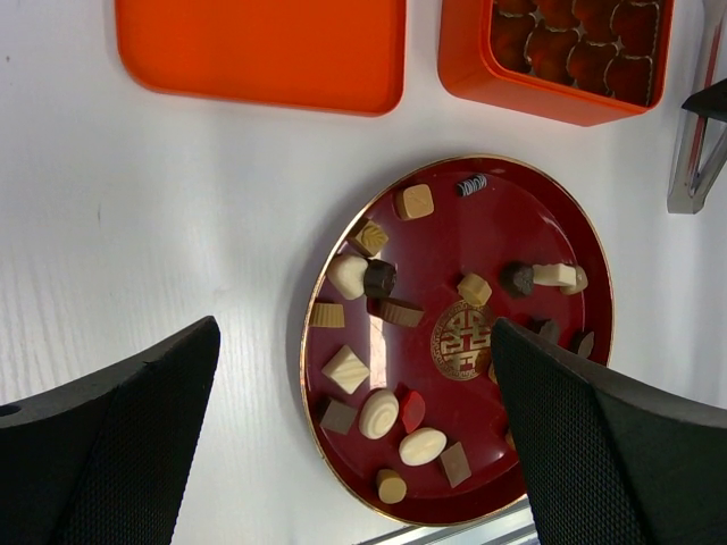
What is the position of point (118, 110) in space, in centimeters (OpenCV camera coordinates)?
(-14.7, -9.8, 26.4)

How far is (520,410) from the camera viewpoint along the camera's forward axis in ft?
0.407

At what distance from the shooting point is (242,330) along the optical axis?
1.007 ft

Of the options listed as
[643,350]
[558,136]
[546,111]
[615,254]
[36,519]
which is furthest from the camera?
[643,350]

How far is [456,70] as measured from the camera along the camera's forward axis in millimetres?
330

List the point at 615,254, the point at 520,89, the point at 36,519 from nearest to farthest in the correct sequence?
the point at 36,519, the point at 520,89, the point at 615,254

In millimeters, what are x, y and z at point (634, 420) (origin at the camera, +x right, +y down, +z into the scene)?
(45, 24, 73)

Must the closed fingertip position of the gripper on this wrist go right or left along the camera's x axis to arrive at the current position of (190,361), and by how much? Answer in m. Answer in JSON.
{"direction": "left", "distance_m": 0.045}

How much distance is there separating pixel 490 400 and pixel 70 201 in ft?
1.148

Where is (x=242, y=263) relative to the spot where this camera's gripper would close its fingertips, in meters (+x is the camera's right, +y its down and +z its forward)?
(-0.079, -0.026, 0.153)

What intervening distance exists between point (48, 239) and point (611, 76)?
42.7 cm

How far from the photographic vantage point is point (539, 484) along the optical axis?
11.3 cm

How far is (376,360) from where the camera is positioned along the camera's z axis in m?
0.345

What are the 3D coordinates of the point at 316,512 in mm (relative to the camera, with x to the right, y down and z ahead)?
(-37, 184, 343)

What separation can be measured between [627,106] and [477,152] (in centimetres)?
12.4

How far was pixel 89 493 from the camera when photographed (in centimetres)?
7.8

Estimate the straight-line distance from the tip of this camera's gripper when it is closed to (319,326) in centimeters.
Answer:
16.4

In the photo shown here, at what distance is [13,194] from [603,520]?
30.7 centimetres

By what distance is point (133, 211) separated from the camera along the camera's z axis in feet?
0.896

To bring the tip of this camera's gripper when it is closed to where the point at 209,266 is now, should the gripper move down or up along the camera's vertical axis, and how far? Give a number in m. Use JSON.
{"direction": "up", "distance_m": 0.024}

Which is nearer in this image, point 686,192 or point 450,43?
point 450,43

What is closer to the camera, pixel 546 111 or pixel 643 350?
pixel 546 111

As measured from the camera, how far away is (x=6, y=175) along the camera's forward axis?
0.806 ft

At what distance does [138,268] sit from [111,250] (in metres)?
0.018

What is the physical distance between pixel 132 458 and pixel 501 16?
1.137 ft

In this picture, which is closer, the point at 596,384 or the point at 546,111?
the point at 596,384

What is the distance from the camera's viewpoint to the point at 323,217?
32.2 cm
